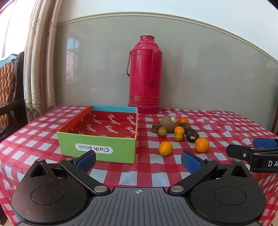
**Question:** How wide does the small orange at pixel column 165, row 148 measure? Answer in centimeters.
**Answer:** 3.4 centimeters

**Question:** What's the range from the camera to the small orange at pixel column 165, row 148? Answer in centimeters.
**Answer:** 27.2 centimeters

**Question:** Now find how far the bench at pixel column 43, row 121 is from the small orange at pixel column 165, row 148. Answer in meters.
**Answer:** 0.457 meters

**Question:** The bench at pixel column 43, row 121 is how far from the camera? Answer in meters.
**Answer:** 0.411 meters

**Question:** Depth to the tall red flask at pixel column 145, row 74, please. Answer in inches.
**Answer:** 20.1 inches

